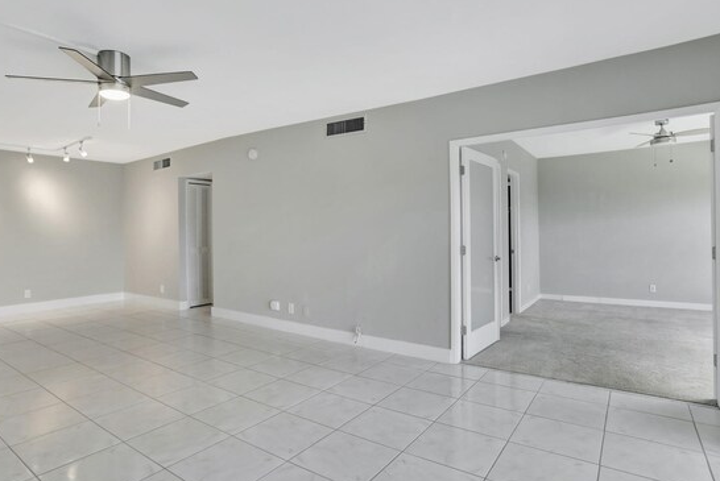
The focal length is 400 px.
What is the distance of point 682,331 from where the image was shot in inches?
215

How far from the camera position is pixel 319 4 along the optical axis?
7.97 ft

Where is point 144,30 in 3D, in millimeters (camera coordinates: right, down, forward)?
(-1488, -1444, 2658)

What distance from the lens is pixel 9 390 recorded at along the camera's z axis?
133 inches

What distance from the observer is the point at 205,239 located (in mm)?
7320

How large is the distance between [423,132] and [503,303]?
2939mm

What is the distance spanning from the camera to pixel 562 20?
8.92ft

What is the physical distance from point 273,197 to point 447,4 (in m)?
3.55

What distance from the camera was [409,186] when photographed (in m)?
4.32

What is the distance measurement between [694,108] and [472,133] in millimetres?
1637

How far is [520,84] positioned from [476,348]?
271 centimetres

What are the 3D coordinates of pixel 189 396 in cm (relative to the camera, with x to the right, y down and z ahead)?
(-143, 129, 330)

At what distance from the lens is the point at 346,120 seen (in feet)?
15.5

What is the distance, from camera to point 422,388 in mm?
3502

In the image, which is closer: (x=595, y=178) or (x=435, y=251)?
(x=435, y=251)

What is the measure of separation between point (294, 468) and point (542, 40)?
3337mm

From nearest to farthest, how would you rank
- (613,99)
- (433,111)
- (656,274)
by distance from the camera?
(613,99) < (433,111) < (656,274)

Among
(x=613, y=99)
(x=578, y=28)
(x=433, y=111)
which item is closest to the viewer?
(x=578, y=28)

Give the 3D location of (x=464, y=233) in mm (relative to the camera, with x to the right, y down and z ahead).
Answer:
(1072, -71, 4193)

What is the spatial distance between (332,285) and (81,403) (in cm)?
272

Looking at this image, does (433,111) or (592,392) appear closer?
(592,392)

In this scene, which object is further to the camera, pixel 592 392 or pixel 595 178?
pixel 595 178

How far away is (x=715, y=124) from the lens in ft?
9.90
